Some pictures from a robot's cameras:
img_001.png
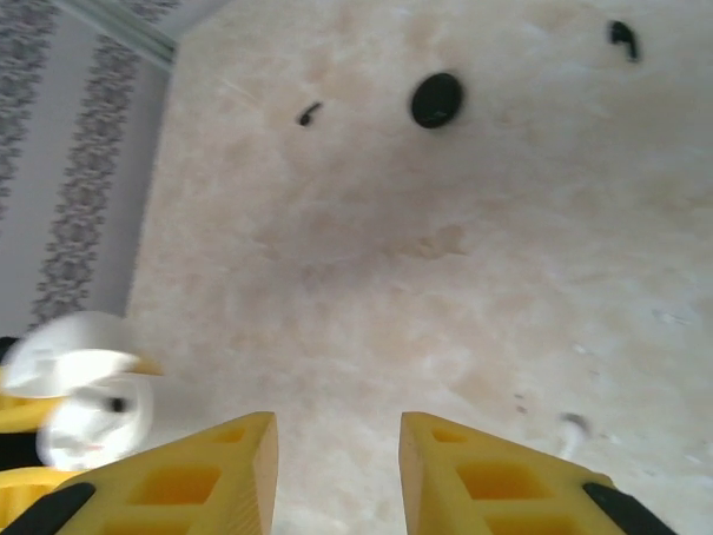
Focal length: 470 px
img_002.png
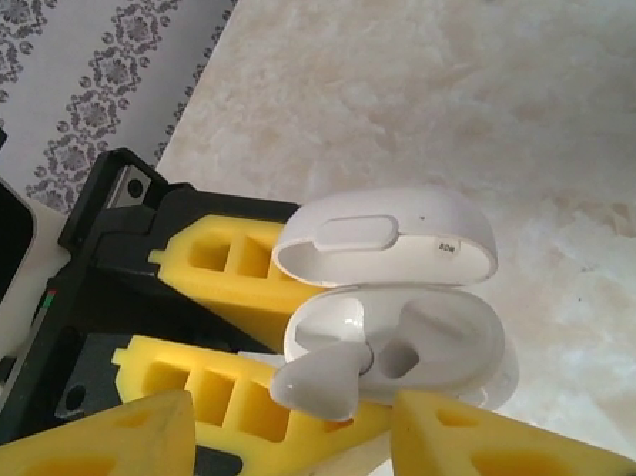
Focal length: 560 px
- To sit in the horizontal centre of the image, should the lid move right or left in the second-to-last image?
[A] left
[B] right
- [B]
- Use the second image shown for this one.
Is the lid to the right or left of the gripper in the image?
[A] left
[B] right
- [B]
